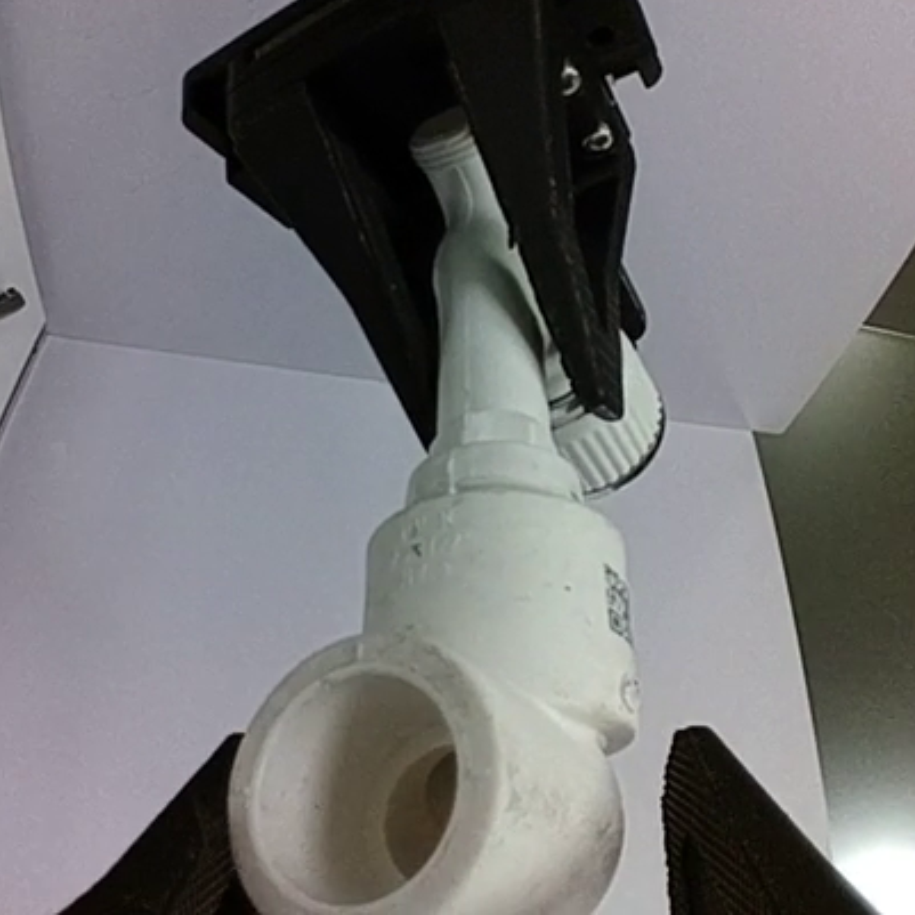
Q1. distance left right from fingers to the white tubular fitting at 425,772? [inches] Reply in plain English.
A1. 0.3 inches left, more or less.

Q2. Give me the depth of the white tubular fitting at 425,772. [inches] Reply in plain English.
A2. It's 3.3 inches away.

